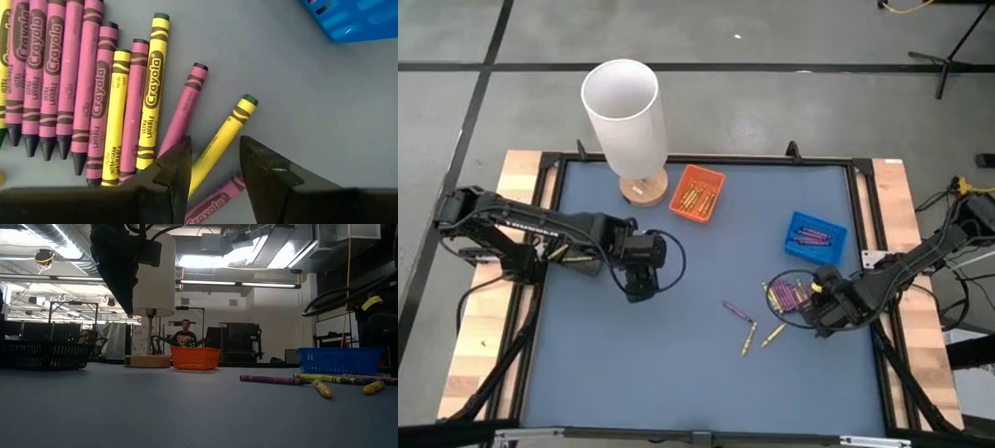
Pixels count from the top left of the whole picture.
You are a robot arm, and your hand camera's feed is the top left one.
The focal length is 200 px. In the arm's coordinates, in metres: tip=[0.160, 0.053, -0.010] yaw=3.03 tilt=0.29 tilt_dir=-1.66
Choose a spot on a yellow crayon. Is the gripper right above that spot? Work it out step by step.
Yellow crayon: at (219, 140)
Going straight down, the gripper lands at: (218, 145)
Gap right in the picture ~ 0.001 m
Gap up in the picture ~ 0.004 m
Picture right, in the arm's axes = (cos(yaw), sin(yaw)) = (cos(3.03), sin(3.03)) = (-0.994, 0.111)
Picture up, in the arm's axes = (-sin(yaw), cos(yaw)) = (-0.111, -0.994)
Move = gap right * picture right + gap up * picture up = 0.001 * (-0.994, 0.111) + 0.004 * (-0.111, -0.994) = (-0.001, -0.004) m
Target = tip + move = (0.160, 0.053) + (-0.001, -0.004) = (0.159, 0.049) m
Distance to move = sqrt((-0.001)**2 + (-0.004)**2) = 0.004 m
Lined up (within 0.02 m)? 0.004 < 0.02, so yes
